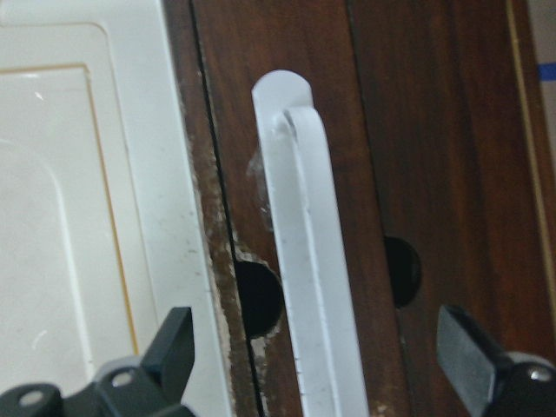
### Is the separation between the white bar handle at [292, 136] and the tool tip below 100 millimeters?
yes

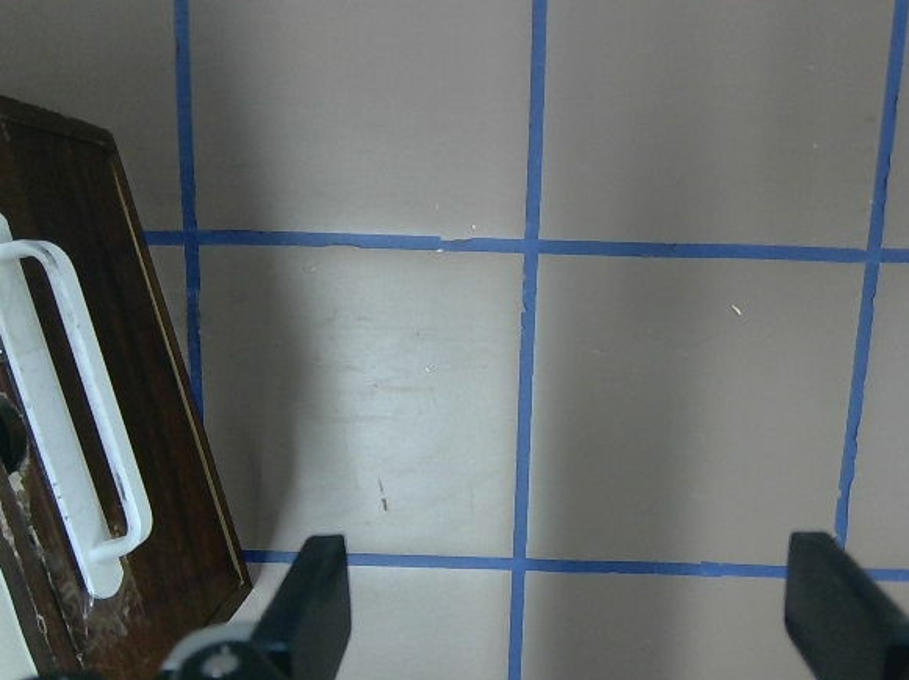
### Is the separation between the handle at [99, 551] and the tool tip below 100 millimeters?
no

